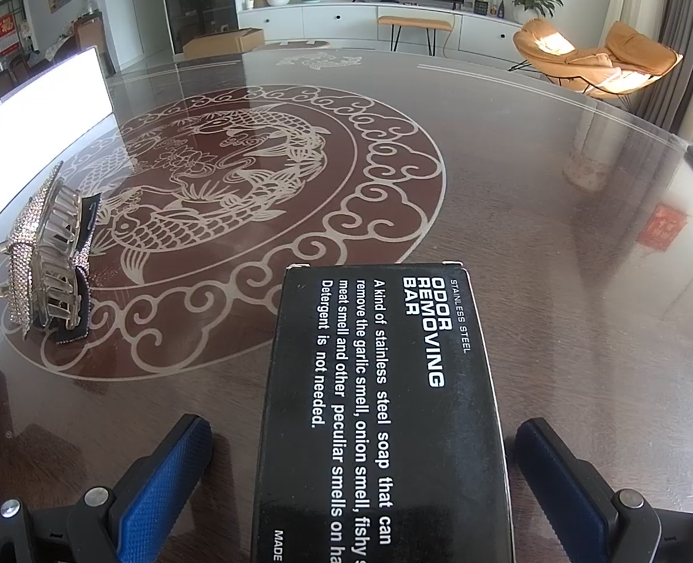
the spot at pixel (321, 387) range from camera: 0.089 m
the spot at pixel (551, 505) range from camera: 0.070 m
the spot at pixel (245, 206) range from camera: 0.186 m
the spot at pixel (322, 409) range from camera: 0.085 m
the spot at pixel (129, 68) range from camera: 3.150 m
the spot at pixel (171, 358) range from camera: 0.126 m
